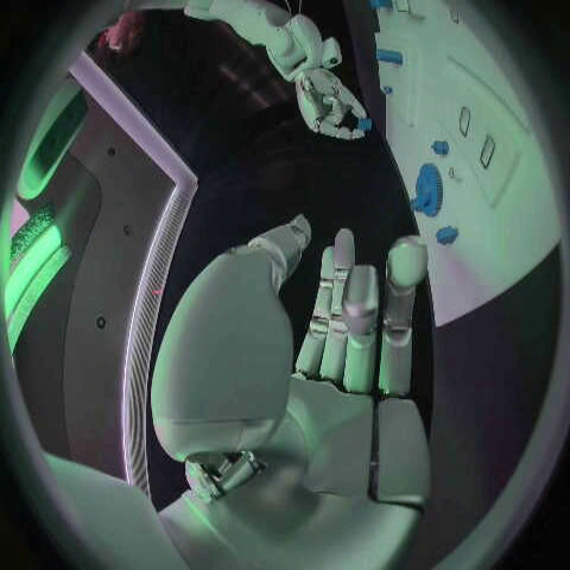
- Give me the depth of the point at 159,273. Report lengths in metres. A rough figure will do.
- 1.12 m.
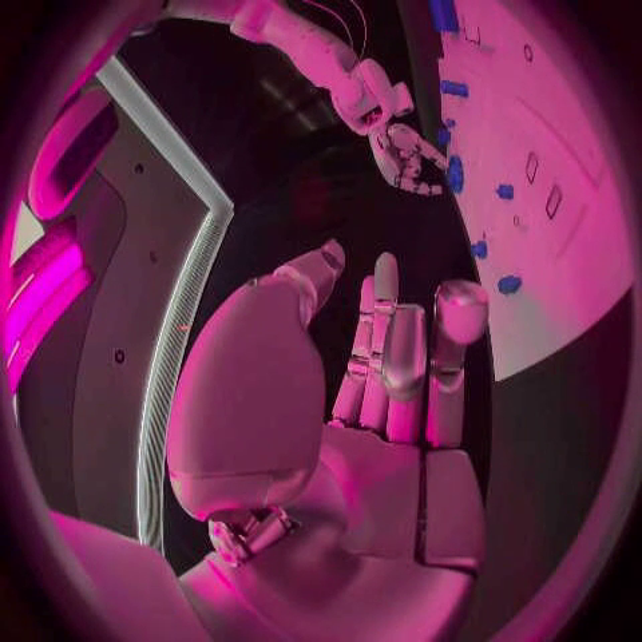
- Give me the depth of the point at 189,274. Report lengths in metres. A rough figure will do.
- 1.16 m.
